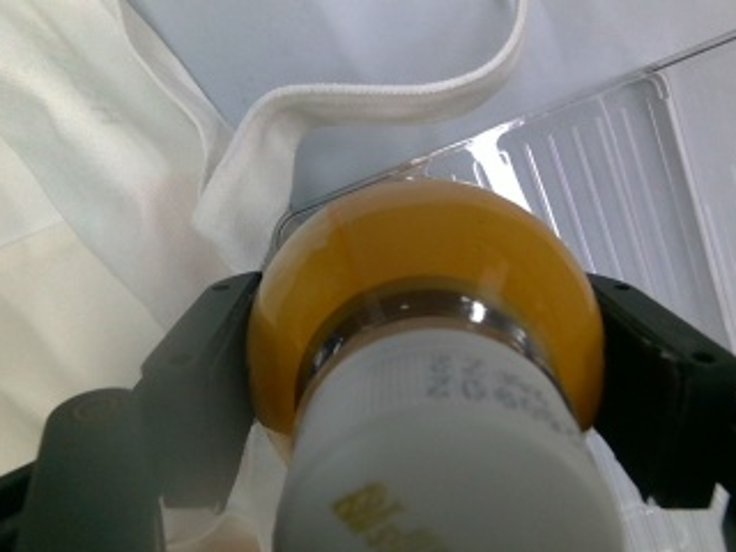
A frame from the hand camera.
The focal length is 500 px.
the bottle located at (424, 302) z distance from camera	3 inches.
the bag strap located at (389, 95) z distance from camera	6 inches.
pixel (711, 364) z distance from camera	3 inches.
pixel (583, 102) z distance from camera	8 inches.
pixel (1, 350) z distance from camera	9 inches.
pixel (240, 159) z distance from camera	6 inches.
